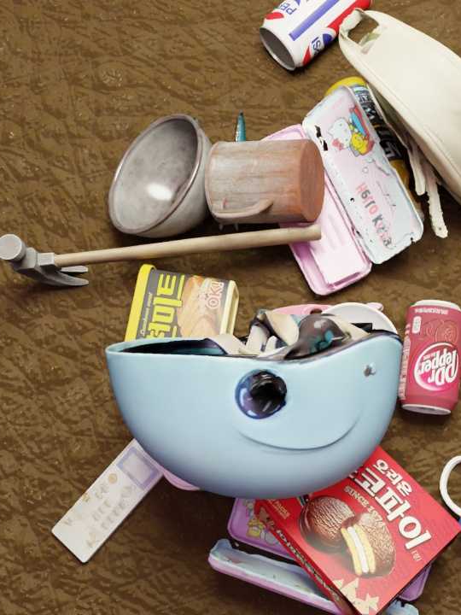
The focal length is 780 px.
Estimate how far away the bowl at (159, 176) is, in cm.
87.3
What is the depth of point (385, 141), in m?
0.872
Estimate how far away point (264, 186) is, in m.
0.772
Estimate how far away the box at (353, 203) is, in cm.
88.4
